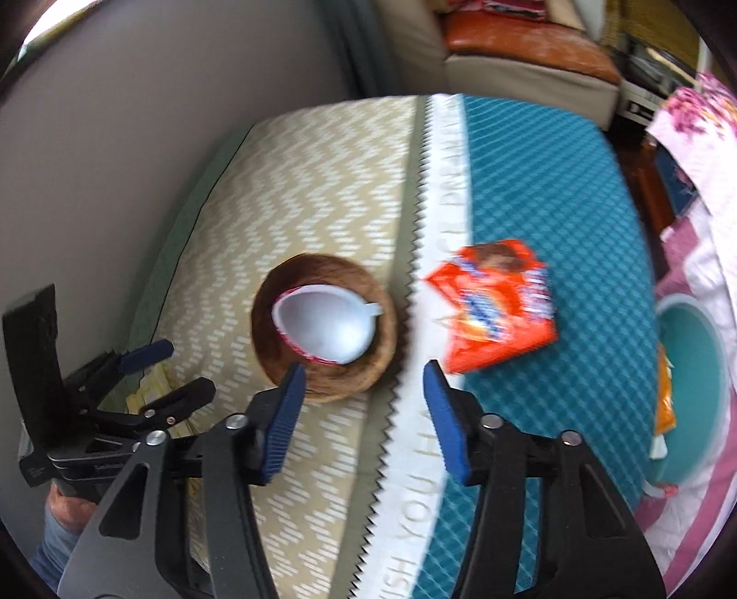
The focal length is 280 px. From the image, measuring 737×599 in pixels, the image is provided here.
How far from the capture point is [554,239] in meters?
0.195

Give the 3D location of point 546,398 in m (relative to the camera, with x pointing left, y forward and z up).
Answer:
(-0.126, 0.156, -0.070)

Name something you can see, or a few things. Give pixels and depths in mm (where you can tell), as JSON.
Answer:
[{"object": "orange packet", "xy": [663, 396]}, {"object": "white scalloped band", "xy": [438, 221]}, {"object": "teal quilted cover", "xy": [552, 194], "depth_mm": 209}]

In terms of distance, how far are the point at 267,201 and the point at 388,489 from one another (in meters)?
0.308

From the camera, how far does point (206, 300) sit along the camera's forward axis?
0.272 metres

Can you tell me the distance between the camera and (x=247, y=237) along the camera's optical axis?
287mm

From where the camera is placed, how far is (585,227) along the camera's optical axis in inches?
7.44

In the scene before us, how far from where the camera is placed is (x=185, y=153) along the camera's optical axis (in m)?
0.384

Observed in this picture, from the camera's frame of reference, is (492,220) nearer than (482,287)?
No

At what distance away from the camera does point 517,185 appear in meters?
0.223

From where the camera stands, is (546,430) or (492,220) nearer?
(546,430)

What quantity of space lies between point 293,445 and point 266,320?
0.097 m

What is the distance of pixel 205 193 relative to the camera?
35.7cm

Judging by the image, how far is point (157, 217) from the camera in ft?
1.200

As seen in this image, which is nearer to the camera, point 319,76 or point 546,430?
point 546,430

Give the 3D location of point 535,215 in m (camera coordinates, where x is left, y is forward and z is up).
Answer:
(-0.150, 0.207, 0.071)

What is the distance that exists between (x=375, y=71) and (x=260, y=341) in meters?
0.988

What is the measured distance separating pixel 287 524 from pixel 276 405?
0.545 feet
